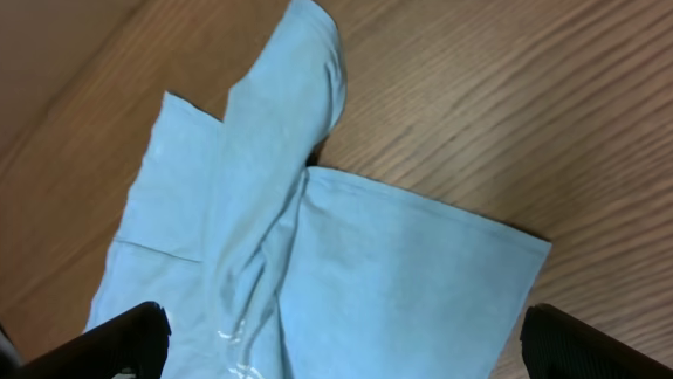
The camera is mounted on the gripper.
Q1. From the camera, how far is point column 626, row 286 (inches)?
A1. approximately 9.9 inches

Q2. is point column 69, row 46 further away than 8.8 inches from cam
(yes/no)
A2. yes

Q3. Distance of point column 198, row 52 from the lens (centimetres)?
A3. approximately 36.0 centimetres

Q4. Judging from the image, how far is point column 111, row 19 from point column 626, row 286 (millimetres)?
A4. approximately 502 millimetres

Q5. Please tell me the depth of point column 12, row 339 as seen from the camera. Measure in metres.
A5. approximately 0.493 metres

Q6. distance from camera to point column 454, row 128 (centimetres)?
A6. approximately 28.3 centimetres

